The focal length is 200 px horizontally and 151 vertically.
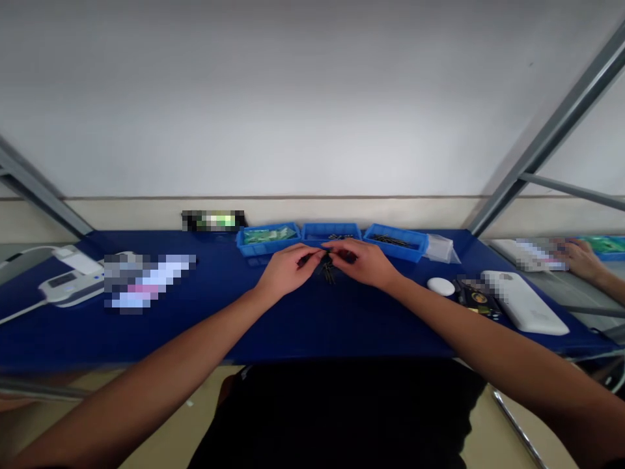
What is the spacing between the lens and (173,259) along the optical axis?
46.5 cm

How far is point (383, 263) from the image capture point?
338mm

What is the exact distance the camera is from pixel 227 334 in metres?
0.30

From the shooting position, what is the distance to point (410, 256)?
18.25 inches

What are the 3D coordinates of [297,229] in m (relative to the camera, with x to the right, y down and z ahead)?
(-0.037, -0.016, 0.509)

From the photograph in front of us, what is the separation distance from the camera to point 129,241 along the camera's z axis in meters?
0.62

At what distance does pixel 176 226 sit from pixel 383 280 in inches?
21.51

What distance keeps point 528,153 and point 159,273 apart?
0.86 m

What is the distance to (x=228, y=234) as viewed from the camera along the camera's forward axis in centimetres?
61.1

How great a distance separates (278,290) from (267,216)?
0.31 m

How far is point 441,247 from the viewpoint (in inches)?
19.42

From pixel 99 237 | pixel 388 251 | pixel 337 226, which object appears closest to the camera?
pixel 388 251

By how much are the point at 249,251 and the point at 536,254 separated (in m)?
0.75

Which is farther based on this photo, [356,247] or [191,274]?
[191,274]

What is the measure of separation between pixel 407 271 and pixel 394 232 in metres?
0.13

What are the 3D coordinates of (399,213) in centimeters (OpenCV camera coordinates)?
(25.9, -8.1, 57.1)

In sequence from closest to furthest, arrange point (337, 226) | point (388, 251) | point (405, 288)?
1. point (405, 288)
2. point (388, 251)
3. point (337, 226)

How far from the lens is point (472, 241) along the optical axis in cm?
58.0

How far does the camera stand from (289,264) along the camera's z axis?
360 mm

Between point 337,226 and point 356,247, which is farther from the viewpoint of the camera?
point 337,226

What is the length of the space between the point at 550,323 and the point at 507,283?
9.2 centimetres

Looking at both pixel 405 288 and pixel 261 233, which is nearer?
pixel 405 288

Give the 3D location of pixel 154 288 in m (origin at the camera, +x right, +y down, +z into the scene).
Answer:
(-0.323, 0.144, 0.440)
